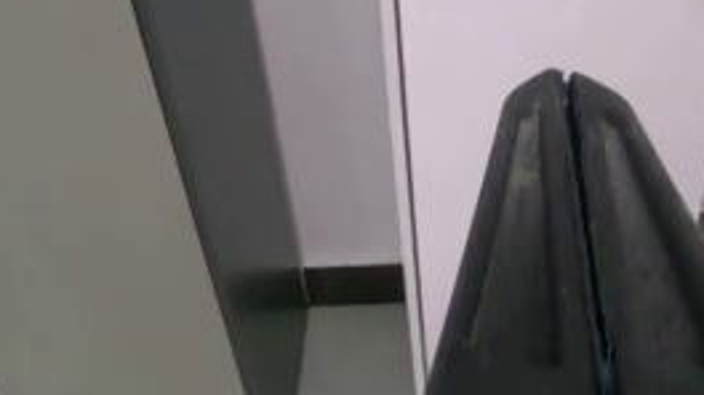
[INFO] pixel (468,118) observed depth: 26.5 inches
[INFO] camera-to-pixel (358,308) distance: 47.8 inches
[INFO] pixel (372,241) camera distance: 46.1 inches
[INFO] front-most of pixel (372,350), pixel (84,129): pixel (84,129)
